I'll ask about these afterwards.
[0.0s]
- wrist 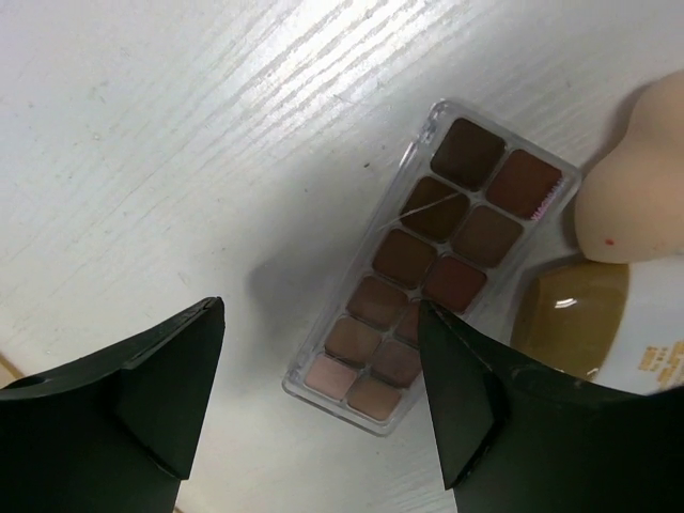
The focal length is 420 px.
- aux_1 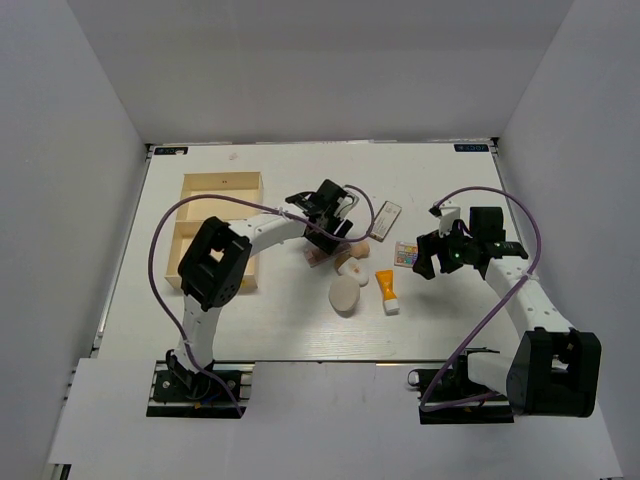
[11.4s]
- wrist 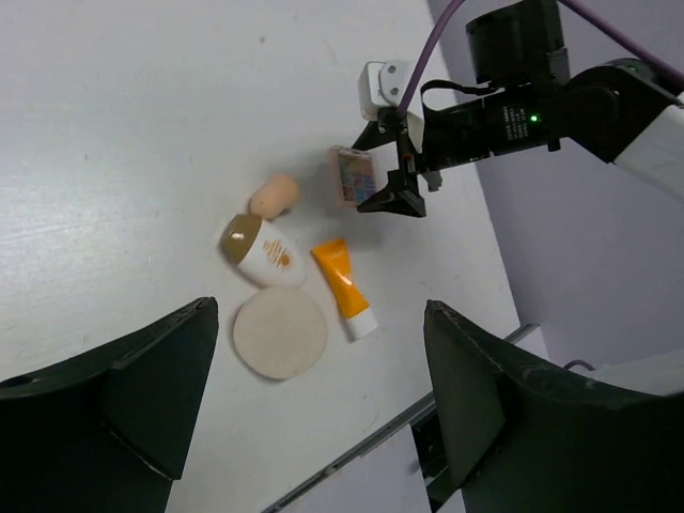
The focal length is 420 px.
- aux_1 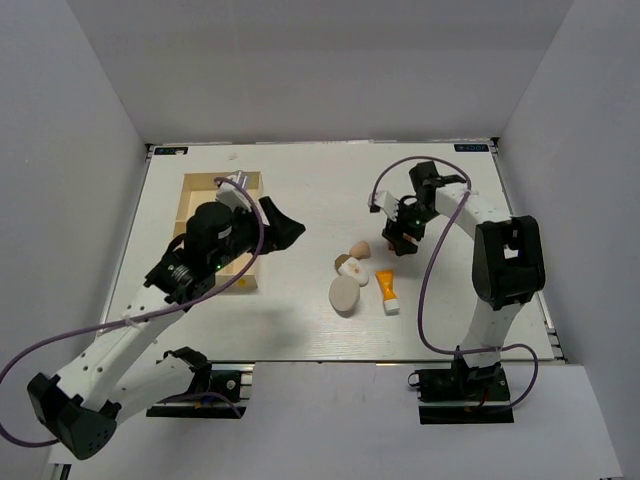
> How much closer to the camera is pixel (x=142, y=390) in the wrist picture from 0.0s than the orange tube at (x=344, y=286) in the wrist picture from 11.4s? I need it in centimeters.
38.6 cm
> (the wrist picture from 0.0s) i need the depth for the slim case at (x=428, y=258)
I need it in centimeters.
~15.5 cm
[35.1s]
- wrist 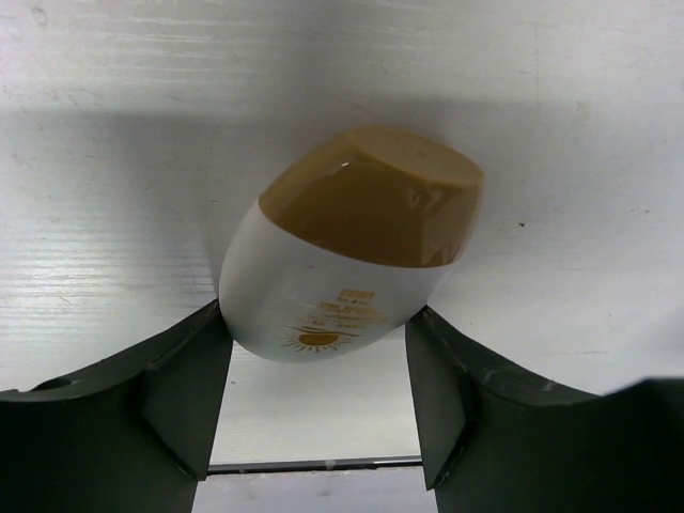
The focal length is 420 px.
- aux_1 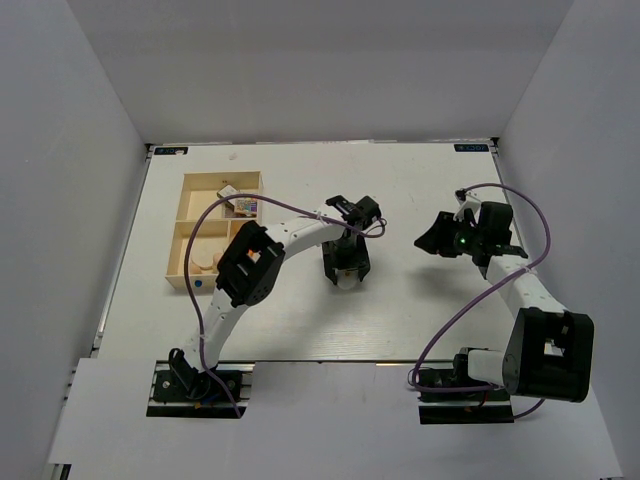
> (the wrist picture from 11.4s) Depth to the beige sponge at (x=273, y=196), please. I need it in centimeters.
~42.4 cm
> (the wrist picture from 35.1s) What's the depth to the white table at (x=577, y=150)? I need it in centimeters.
~10.8 cm
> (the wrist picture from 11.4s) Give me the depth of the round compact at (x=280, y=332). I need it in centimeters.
~39.2 cm
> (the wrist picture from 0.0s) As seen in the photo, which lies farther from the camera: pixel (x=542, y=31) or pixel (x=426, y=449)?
Pixel (x=426, y=449)
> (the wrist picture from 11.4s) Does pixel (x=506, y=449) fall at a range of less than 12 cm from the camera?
Yes
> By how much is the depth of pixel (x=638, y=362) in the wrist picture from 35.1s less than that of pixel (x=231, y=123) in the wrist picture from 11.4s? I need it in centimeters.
23.0 cm
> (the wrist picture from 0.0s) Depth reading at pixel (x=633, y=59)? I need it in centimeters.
~12.3 cm
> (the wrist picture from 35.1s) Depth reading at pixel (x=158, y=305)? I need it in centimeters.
~14.7 cm
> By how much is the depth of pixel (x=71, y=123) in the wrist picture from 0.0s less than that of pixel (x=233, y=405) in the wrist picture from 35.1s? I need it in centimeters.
6.1 cm
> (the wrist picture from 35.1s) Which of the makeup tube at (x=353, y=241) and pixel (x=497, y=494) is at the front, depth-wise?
Pixel (x=497, y=494)
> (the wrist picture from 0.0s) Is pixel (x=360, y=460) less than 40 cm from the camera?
Yes
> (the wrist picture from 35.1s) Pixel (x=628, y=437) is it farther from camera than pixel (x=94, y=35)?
No
